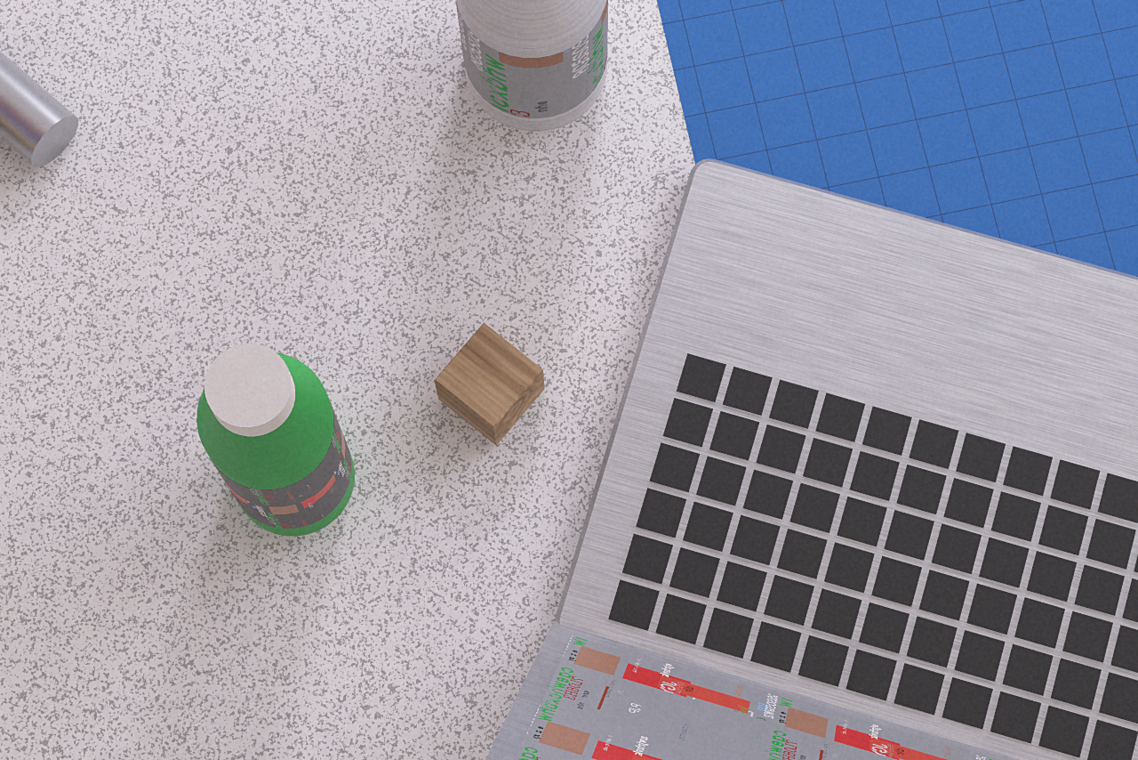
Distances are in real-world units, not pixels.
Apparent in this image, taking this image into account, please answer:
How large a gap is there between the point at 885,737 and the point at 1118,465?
146 mm

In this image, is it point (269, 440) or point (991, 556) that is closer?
point (269, 440)

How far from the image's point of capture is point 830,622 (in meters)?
1.000

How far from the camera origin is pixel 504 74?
101.2 centimetres

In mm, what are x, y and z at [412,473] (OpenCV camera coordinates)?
(-62, 37, 1031)

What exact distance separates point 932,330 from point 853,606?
116 mm

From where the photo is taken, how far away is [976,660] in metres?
0.996

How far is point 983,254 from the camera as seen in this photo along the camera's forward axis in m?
1.039

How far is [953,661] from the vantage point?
99.7 centimetres

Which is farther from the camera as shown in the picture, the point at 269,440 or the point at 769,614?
the point at 769,614

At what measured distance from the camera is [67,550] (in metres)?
1.024

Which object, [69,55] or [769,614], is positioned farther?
[69,55]

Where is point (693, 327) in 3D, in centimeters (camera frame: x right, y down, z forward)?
(5.0, -2.1, 103.2)

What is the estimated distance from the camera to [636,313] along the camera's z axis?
3.435 ft

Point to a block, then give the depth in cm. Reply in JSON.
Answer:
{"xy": [490, 384], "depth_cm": 100.9}

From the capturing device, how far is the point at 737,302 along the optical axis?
40.74 inches

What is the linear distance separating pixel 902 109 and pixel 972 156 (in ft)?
0.113

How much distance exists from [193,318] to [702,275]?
20.7cm
